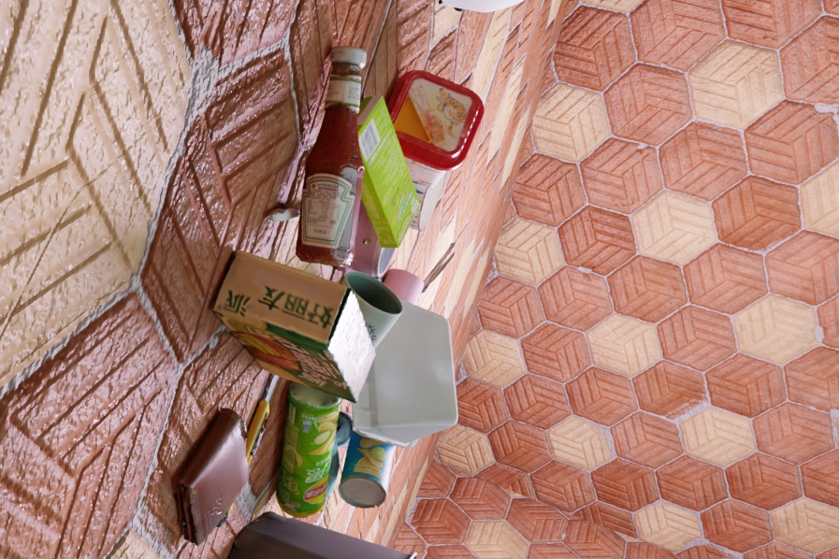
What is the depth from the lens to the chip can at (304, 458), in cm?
114.0
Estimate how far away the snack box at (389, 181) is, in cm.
98.8
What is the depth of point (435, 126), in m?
1.048
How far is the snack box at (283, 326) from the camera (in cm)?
84.7
